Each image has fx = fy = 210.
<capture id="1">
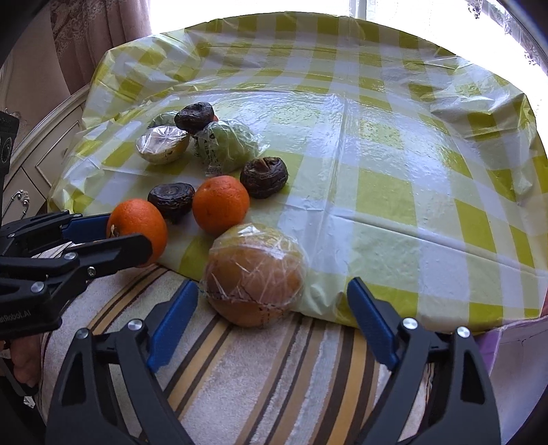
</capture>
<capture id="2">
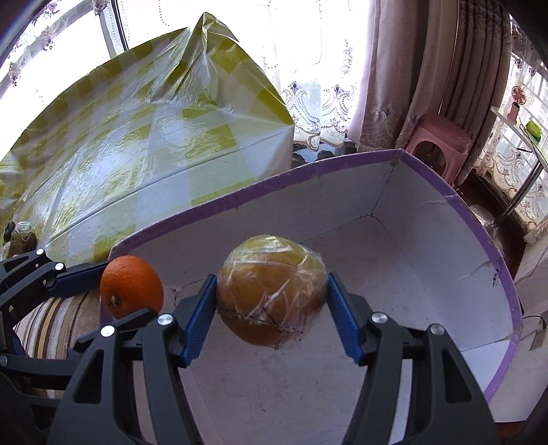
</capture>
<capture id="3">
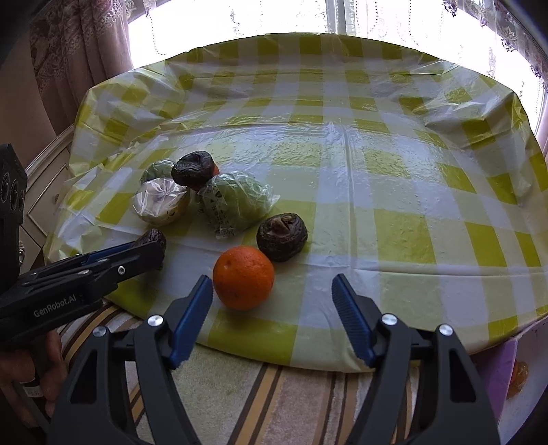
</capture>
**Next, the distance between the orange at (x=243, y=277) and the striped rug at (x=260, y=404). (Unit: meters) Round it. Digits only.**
0.08

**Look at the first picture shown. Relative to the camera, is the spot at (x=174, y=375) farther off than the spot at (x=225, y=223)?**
Nope.

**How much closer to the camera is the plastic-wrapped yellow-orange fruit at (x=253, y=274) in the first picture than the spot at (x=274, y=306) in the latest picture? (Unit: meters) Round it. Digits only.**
0.03

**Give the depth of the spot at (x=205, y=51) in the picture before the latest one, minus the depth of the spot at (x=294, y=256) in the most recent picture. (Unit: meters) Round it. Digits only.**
0.06

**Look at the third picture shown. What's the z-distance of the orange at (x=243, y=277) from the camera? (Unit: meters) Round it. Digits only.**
0.12

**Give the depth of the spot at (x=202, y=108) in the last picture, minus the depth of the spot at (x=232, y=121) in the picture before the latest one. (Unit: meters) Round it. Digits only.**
0.20

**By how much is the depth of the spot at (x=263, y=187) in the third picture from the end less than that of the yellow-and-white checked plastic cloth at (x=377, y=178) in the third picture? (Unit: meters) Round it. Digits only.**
0.05

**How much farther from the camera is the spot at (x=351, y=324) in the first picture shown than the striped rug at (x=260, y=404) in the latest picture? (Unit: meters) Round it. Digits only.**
0.03

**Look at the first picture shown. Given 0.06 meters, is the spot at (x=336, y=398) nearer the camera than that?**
Nope.

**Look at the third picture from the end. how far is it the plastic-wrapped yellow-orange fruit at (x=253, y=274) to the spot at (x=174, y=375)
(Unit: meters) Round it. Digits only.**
0.07

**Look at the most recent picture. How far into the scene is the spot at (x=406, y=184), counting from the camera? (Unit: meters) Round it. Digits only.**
0.20

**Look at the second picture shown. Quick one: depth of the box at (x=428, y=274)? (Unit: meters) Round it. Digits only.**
0.20

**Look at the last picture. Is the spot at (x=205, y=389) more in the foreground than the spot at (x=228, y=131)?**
Yep.

